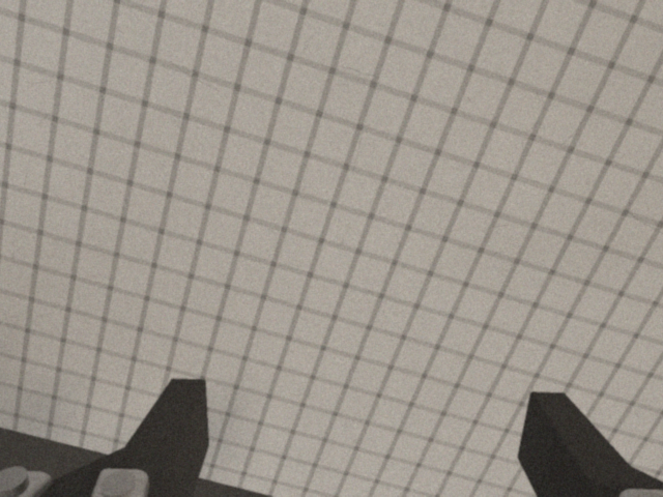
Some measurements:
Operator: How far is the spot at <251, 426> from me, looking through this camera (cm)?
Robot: 21.5
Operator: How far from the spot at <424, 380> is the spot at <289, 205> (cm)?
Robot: 9.3
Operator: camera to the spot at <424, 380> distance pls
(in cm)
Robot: 20.8
